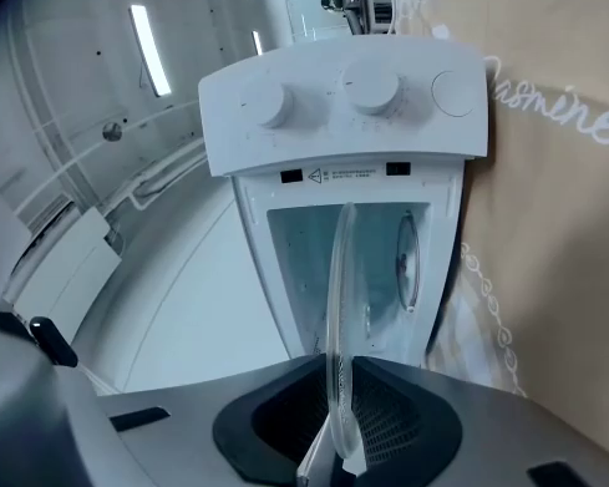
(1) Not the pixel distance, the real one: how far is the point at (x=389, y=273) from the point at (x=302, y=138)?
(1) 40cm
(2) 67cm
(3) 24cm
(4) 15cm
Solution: 1
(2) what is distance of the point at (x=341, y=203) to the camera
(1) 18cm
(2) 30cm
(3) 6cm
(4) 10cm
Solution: 1
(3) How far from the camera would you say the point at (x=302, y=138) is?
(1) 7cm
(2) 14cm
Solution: 2
